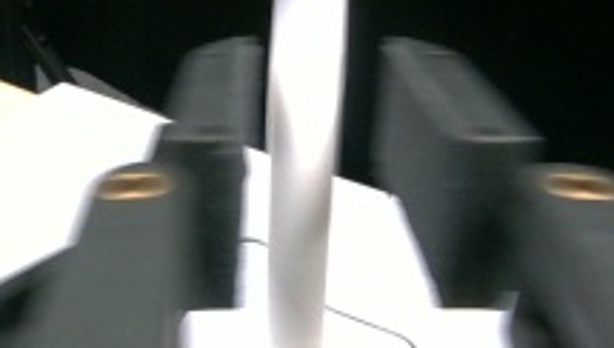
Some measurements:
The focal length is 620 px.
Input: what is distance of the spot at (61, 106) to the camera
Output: Approx. 42 cm
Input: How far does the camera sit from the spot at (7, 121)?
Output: Approx. 40 cm
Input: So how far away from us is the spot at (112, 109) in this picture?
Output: Approx. 42 cm
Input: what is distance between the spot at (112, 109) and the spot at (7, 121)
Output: Approx. 7 cm
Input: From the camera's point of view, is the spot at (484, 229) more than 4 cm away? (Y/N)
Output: Y
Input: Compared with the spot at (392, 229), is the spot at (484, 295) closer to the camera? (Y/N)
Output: Y
